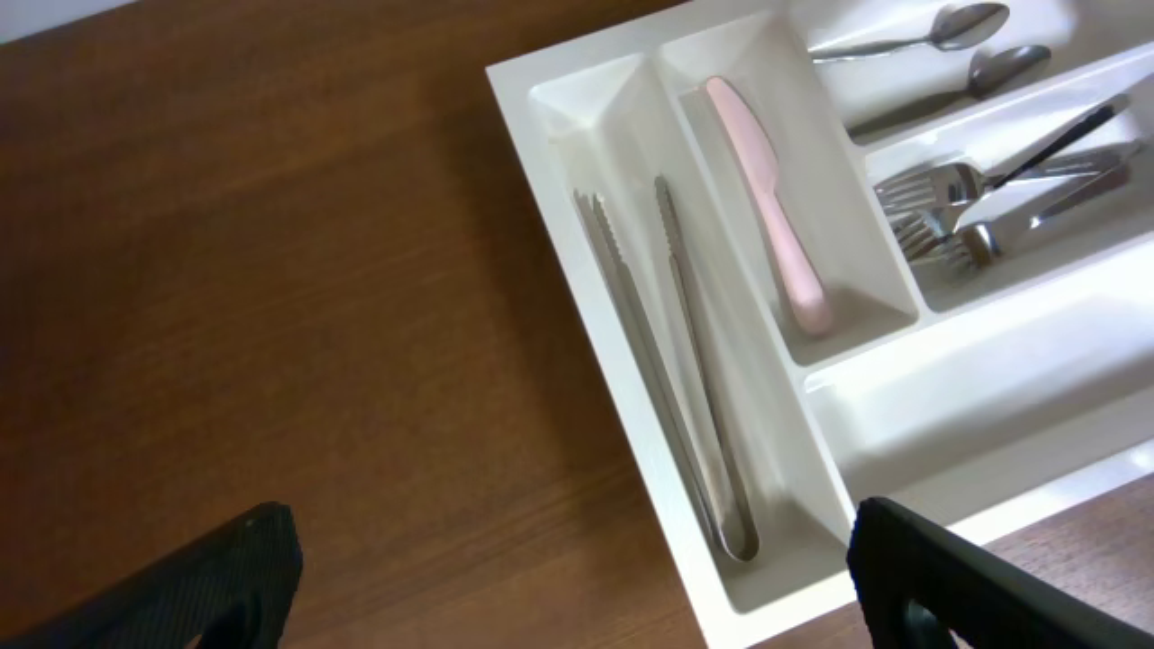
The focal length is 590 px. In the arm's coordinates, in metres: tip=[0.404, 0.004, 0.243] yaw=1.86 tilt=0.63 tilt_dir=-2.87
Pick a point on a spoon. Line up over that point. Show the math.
Spoon: pixel (967, 27)
Going straight down, the gripper lands at: (570, 456)
Error right in the picture ≈ 0.258 m
Error up in the picture ≈ 0.279 m
Picture right, in the arm's axes = (cos(yaw), sin(yaw)) = (cos(1.86), sin(1.86)) = (-0.285, 0.958)
Picture up, in the arm's axes = (-sin(yaw), cos(yaw)) = (-0.958, -0.285)
Move = error right · picture right + error up · picture up = 0.258 · (-0.285, 0.958) + 0.279 · (-0.958, -0.285) = (-0.341, 0.168) m
Target = tip + move = (0.404, 0.004) + (-0.341, 0.168) = (0.063, 0.172) m
Distance to move = √((-0.341)² + 0.168²) = 0.380 m
Lined up before the move (within 0.02 m)? 0.380 ≥ 0.02, so no
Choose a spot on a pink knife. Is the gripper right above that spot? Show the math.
Pink knife: pixel (747, 134)
Going straight down, the gripper lands at: (570, 456)
Error right in the picture ≈ 0.109 m
Error up in the picture ≈ 0.202 m
Picture right, in the arm's axes = (cos(yaw), sin(yaw)) = (cos(1.86), sin(1.86)) = (-0.285, 0.958)
Picture up, in the arm's axes = (-sin(yaw), cos(yaw)) = (-0.958, -0.285)
Move = error right · picture right + error up · picture up = 0.109 · (-0.285, 0.958) + 0.202 · (-0.958, -0.285) = (-0.225, 0.047) m
Target = tip + move = (0.404, 0.004) + (-0.225, 0.047) = (0.179, 0.051) m
Distance to move = √((-0.225)² + 0.047²) = 0.230 m
Lined up (within 0.02 m)? 0.230 ≥ 0.02, so no
